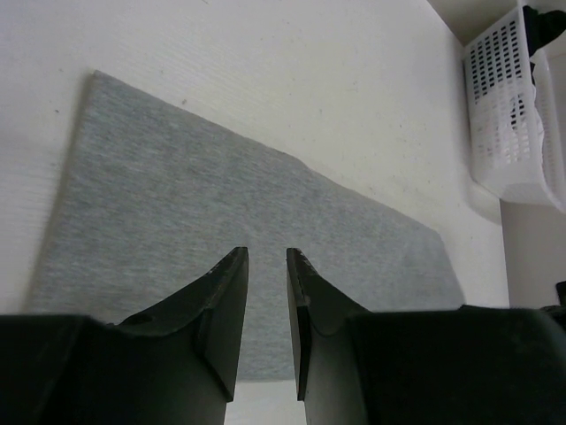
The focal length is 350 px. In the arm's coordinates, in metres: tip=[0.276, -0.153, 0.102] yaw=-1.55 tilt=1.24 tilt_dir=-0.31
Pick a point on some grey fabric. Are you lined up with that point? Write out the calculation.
Grey fabric: pixel (168, 189)
Spot straight below the gripper: (169, 268)
Error right in the image ≈ -0.005 m
Error up in the image ≈ 0.050 m
Image right, in the arm's axes = (cos(yaw), sin(yaw)) = (cos(-1.55), sin(-1.55)) = (0.021, -1.000)
Image up, in the arm's axes = (-sin(yaw), cos(yaw)) = (1.000, 0.021)
Move = error right × image right + error up × image up = -0.005 × (0.021, -1.000) + 0.050 × (1.000, 0.021) = (0.050, 0.006) m
Goal = tip + move = (0.276, -0.153) + (0.050, 0.006) = (0.326, -0.147) m
Length of the move = √(0.050² + 0.006²) = 0.050 m
Lined up (within 0.02 m)? 0.050 ≥ 0.02, so no
